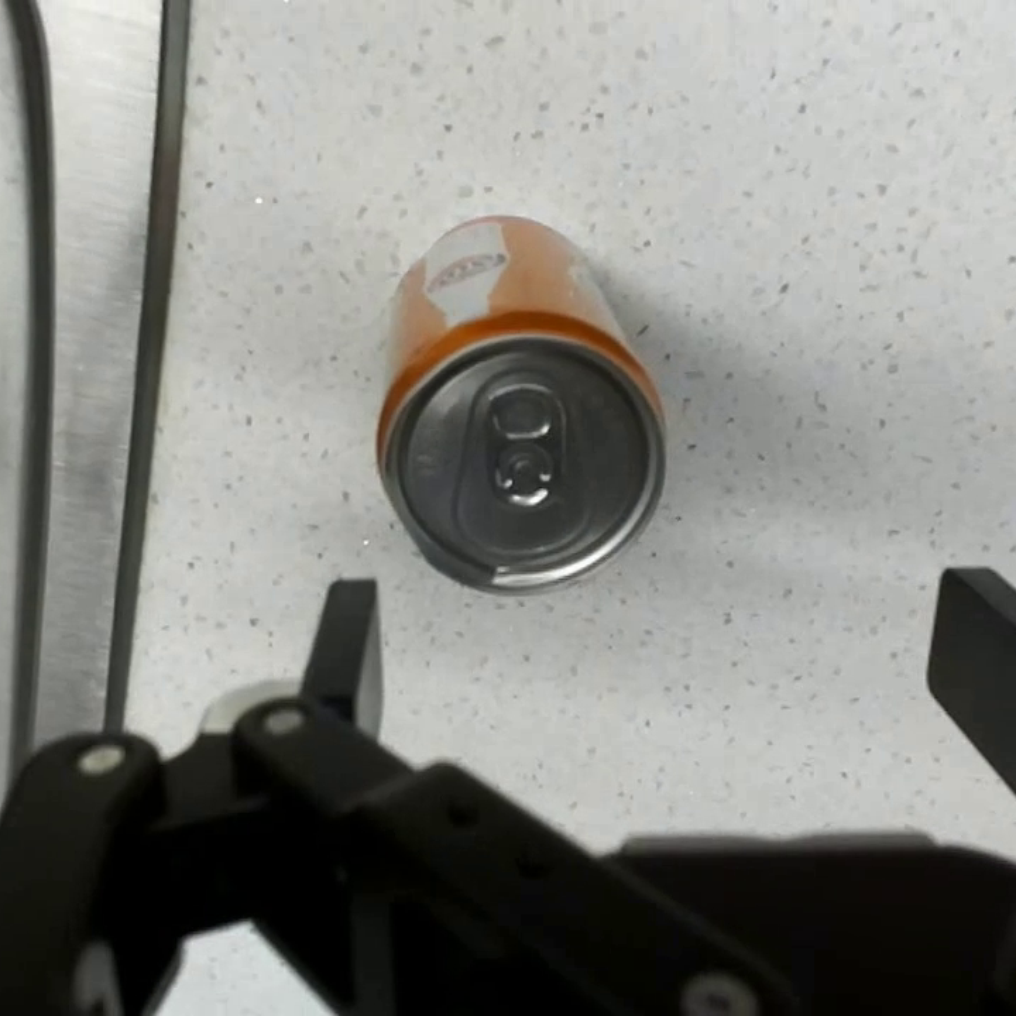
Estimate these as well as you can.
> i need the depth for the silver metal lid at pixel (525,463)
Around 19.5 centimeters.
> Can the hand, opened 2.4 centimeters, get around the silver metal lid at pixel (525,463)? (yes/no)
no
